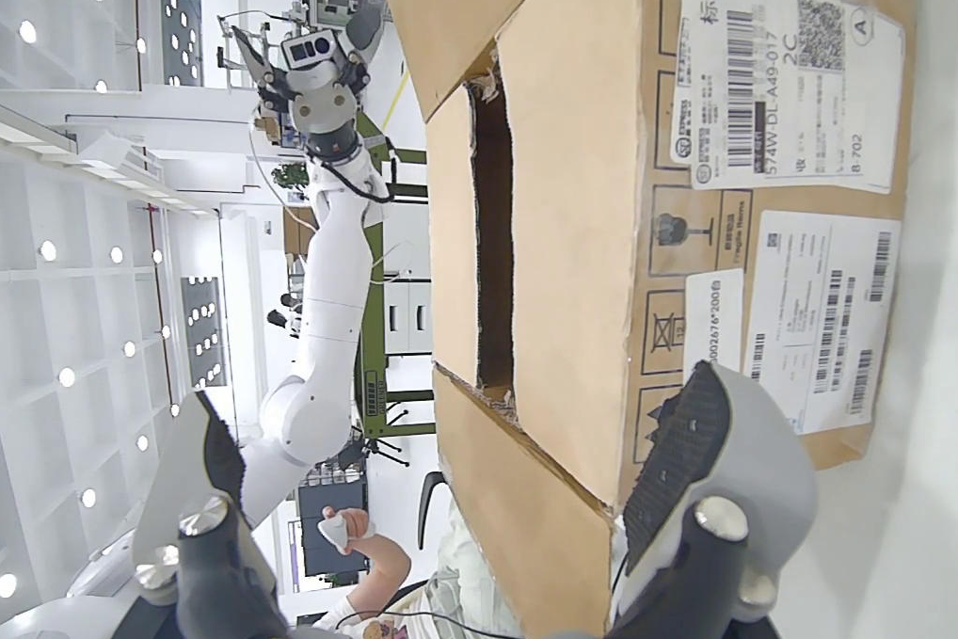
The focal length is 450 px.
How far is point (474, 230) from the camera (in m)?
0.315
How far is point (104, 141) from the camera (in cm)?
477.4
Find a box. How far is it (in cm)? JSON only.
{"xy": [580, 230], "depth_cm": 19.4}
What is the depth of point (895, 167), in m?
0.192
